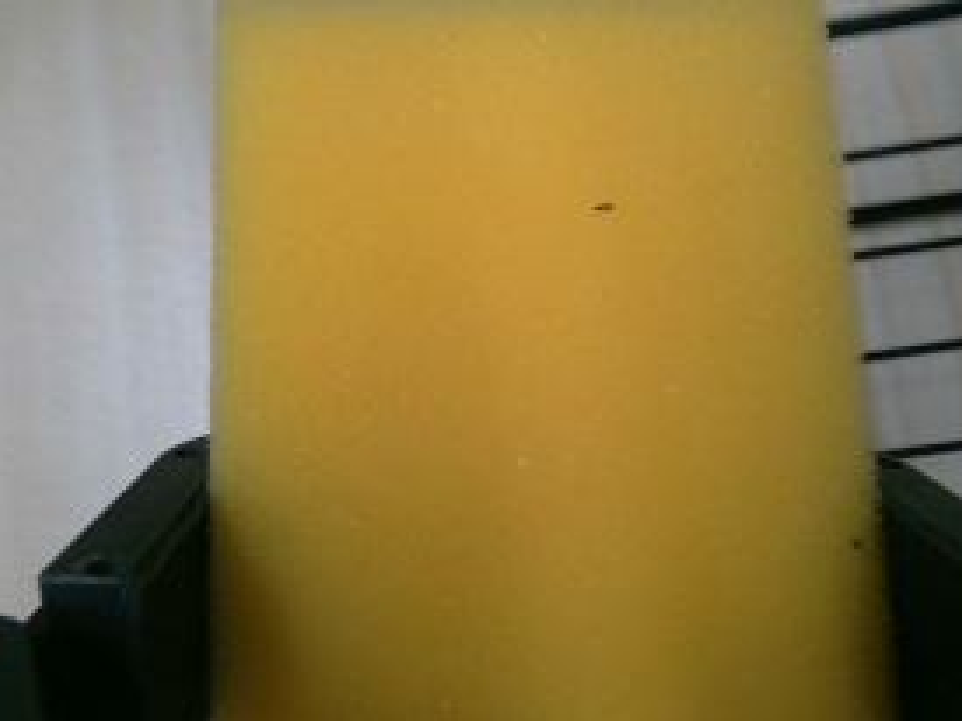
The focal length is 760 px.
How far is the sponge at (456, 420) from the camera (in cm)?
7.0
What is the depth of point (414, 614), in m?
0.065
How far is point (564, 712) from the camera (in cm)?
6.4
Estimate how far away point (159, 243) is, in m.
0.181
